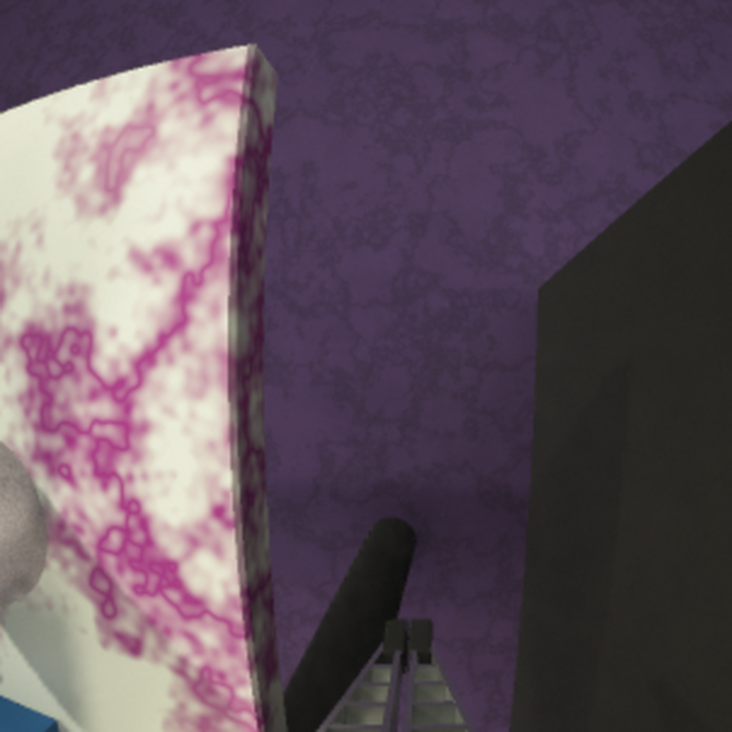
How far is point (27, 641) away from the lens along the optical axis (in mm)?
200

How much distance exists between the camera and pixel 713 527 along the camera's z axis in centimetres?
22.2

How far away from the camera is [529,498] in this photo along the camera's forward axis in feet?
3.10

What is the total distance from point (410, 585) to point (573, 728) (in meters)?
0.56

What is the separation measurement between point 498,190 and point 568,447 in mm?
524

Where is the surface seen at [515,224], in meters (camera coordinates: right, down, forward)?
(0.251, -0.252, 0.944)

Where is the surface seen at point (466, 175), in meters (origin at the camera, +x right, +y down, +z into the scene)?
(0.169, -0.340, 0.957)

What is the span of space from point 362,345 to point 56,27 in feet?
3.74

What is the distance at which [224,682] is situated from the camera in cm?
18.3

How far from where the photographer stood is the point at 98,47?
1.09m

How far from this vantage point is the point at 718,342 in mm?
234

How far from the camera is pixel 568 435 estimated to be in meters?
0.62

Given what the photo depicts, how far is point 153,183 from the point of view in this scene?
18.3 centimetres

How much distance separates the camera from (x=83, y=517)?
0.19 meters

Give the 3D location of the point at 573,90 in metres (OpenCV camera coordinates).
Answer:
(0.360, -0.523, 0.920)
